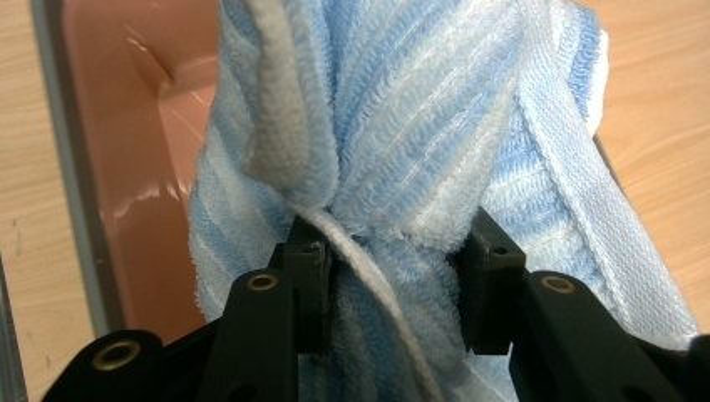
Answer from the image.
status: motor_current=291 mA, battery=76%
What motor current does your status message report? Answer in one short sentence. The motor current is 291 mA.
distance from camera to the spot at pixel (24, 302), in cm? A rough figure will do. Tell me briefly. Somewhere near 20 centimetres.
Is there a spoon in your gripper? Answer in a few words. No, there isn't.
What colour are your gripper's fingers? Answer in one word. Black
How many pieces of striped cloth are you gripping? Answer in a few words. Just one.
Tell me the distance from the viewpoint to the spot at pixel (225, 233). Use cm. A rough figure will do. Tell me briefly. Depth: 10 centimetres.
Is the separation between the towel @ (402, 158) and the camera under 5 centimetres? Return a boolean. False
